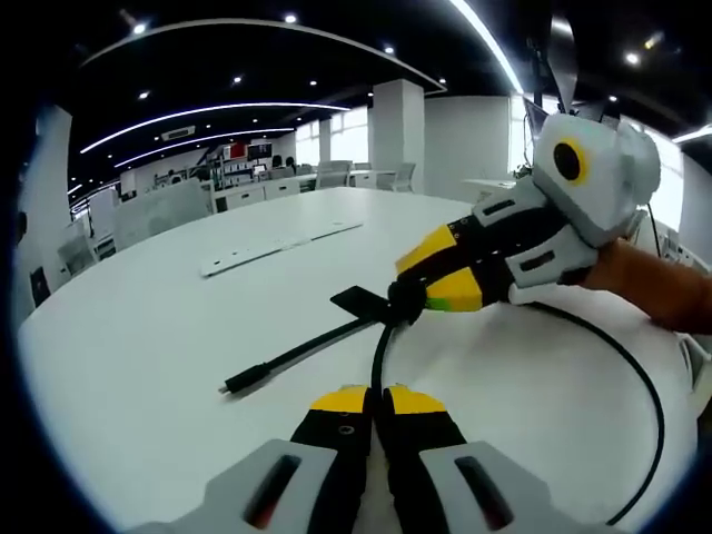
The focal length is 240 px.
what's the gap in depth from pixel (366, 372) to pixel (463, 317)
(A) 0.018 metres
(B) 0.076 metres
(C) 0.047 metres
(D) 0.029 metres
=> C
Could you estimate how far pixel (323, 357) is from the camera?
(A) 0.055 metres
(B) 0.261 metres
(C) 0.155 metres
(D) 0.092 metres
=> C
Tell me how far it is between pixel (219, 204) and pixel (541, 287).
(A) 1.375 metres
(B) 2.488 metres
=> B
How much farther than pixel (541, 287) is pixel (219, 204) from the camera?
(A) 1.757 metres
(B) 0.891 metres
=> A
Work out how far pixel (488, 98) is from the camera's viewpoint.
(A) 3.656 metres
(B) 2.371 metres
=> A
